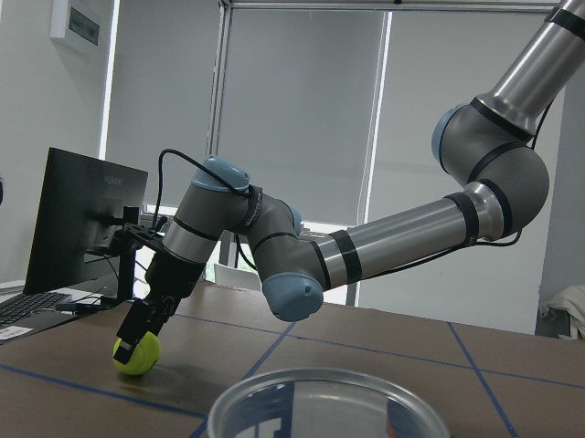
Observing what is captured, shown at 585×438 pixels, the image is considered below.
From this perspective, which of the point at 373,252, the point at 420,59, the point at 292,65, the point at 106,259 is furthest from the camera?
the point at 292,65

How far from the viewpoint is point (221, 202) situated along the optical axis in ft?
1.92

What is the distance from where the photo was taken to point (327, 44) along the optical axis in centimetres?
252.5

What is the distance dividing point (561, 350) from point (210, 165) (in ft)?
3.28

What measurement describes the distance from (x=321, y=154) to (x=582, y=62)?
1.99m

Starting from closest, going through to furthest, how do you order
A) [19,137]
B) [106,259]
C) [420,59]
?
[106,259] → [19,137] → [420,59]

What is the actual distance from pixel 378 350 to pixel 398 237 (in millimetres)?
420

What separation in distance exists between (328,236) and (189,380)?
306 mm

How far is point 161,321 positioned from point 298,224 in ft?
0.85

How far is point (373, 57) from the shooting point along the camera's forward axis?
8.144 feet

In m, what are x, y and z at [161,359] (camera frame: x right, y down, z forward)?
(-0.221, 0.233, 0.713)

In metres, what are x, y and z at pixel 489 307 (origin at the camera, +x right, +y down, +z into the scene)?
(1.067, 0.474, 2.298)

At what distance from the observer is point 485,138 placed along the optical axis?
607 millimetres

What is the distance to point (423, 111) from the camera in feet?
7.82

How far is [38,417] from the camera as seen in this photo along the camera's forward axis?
49.5 centimetres

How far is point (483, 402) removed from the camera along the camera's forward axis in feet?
2.26

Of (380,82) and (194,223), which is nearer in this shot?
(194,223)

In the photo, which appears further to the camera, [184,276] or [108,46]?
[108,46]

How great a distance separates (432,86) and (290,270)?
2139 millimetres

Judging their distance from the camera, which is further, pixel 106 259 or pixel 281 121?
pixel 281 121

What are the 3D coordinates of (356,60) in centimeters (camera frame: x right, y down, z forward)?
(37.4, -94.5, 249.9)

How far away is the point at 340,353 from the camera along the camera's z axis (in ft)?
2.77

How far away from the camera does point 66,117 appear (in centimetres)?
240.4
